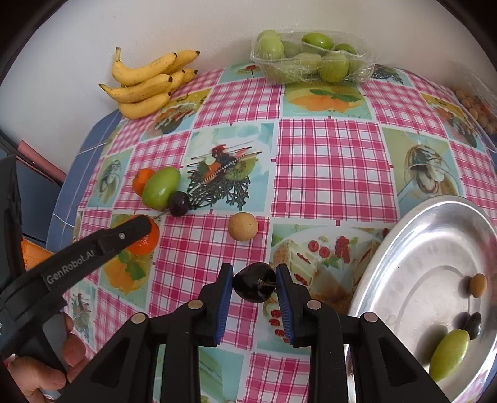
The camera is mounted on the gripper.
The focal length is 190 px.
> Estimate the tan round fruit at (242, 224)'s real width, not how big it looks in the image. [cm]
About 2.6 cm
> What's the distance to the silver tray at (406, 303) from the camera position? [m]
About 0.115 m
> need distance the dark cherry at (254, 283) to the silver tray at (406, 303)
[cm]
About 14.0 cm
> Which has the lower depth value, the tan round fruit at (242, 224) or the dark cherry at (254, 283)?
The dark cherry
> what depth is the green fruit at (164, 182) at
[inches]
About 7.6 in
